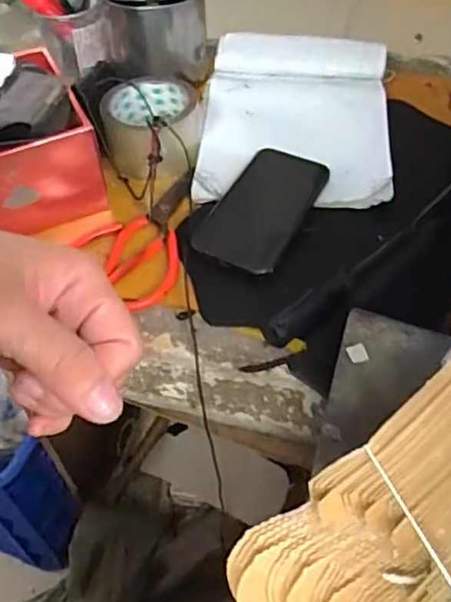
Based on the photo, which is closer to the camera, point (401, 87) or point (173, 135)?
point (173, 135)

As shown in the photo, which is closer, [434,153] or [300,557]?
[300,557]

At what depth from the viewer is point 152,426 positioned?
0.980 meters

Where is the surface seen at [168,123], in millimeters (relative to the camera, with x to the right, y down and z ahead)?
(-55, -170, 565)

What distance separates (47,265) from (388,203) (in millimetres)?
394

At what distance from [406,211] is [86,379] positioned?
412 mm

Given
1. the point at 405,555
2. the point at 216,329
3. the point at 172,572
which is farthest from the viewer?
the point at 172,572

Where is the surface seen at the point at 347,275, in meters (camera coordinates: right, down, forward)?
(0.099, -0.021, 0.492)

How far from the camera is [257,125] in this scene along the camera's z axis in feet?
2.034

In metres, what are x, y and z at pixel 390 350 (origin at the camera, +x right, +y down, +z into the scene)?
(0.108, 0.032, 0.400)

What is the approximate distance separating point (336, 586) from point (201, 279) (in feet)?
0.929

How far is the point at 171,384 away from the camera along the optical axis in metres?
0.488

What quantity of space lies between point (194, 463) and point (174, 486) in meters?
0.043

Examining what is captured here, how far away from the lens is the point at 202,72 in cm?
71.1

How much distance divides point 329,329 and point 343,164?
186 mm

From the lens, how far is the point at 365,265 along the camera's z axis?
1.663 ft

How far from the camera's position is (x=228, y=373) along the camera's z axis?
1.540 feet

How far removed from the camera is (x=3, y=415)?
3.838 feet

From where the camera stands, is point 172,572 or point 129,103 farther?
point 172,572

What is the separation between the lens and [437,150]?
2.015 feet

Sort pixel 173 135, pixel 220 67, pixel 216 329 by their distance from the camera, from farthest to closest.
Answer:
pixel 220 67, pixel 173 135, pixel 216 329

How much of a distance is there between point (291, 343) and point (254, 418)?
0.067 metres

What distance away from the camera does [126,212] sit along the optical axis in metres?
0.562
